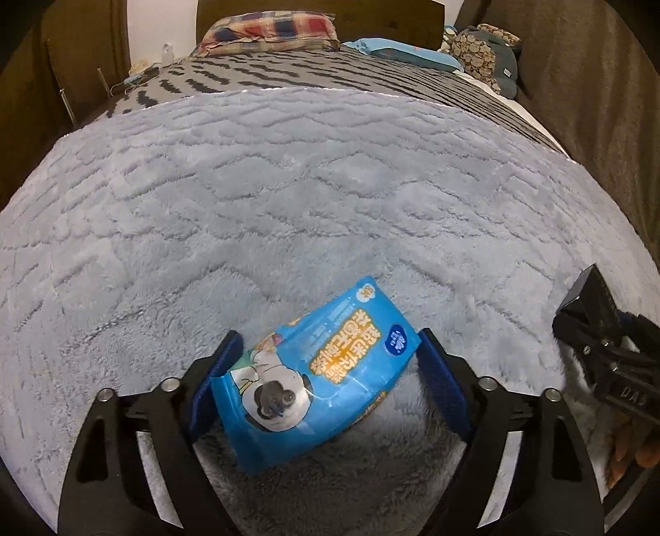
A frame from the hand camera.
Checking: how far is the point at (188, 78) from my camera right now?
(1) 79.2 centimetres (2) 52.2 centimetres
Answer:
2
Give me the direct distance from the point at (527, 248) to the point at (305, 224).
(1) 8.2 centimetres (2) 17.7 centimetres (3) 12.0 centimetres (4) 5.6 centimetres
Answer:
2
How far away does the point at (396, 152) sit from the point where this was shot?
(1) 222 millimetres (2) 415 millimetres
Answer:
1
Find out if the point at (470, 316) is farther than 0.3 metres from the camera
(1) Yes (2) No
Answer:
2
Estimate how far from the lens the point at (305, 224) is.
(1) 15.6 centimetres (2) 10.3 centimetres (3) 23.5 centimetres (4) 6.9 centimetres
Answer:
1
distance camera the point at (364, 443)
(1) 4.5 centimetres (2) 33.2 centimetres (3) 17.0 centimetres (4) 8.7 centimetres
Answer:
4
